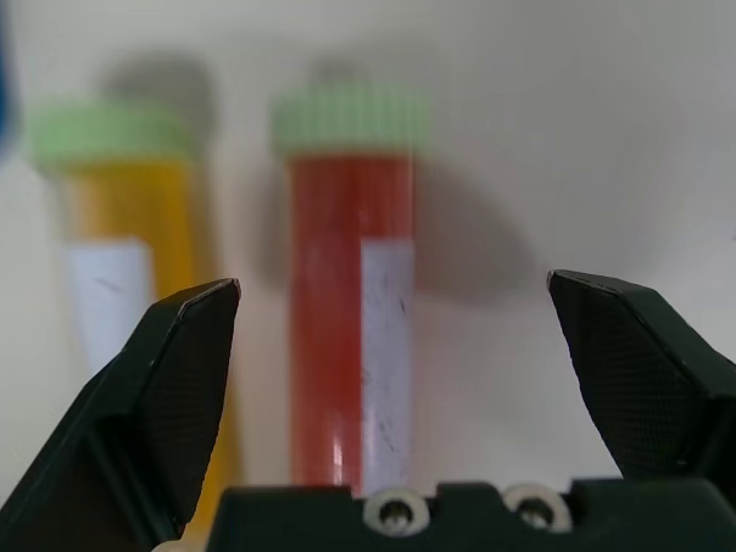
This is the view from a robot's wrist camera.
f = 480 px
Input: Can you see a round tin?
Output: No.
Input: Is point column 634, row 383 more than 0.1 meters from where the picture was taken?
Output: No.
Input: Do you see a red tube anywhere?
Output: Yes.
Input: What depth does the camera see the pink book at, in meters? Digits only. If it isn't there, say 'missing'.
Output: missing
